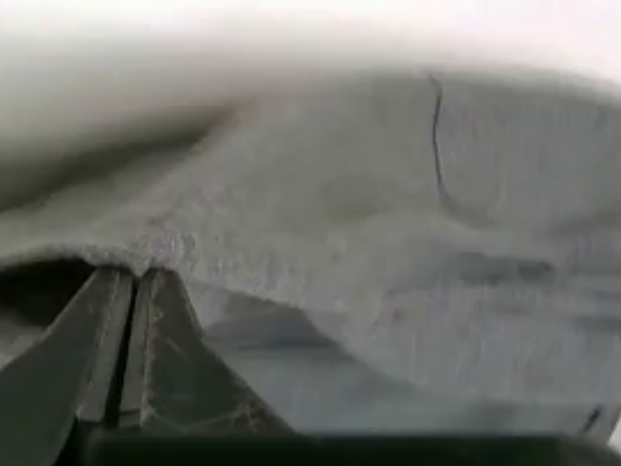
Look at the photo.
- How far is the point at (x=145, y=19) from me, looking through this camera, in millimeters? No need to be exact. Just the number.
= 394
- How far away from the viewer does the point at (x=610, y=88) sit, in millimeters? No need to be exact. Just the number.
= 550
- For this image, determine the depth of the point at (x=44, y=207). Answer in millimeters. No need to be exact. Just the number.
= 381
- what is distance of the point at (x=30, y=212) to the camera
Answer in millimeters. No need to be exact. Just the number.
= 375
- Camera-to-point at (x=101, y=334) range, in millimeters? No need to be exact. Just the number.
= 108
